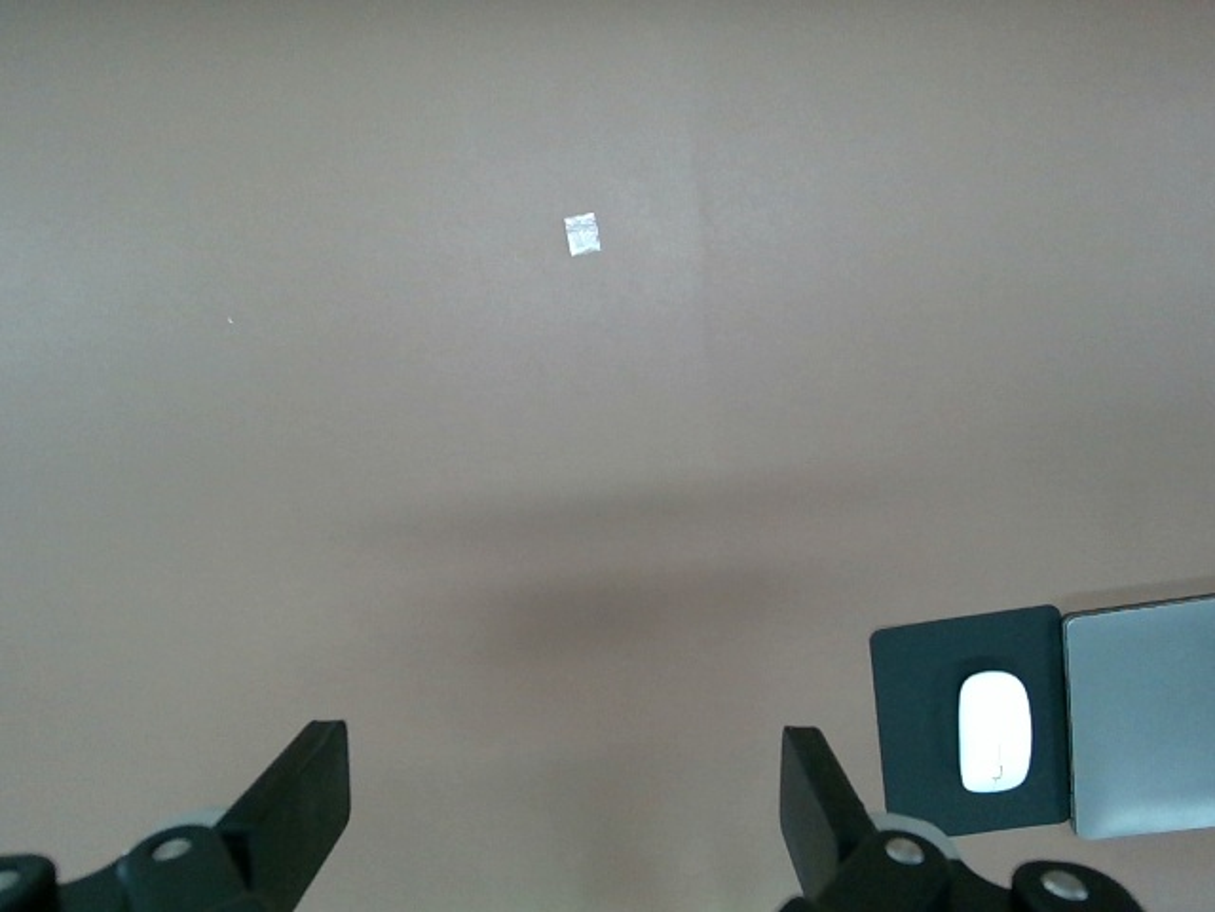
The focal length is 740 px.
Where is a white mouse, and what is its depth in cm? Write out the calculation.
Pixel: (993, 702)
Edges: (959, 732), (1031, 732)
Size in the image = 1031 − 959 = 72 px
Actual size ≈ 6.1 cm
Depth = focal length × actual size ÷ size in the image = 740 × 6.1 ÷ 72 = 62.7 cm
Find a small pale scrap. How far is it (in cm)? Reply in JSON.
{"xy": [579, 227], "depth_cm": 57.7}
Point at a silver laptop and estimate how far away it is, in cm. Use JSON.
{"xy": [1141, 664], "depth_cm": 62.3}
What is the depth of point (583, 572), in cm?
62.4
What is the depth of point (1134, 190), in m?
0.565
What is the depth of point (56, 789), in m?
0.668
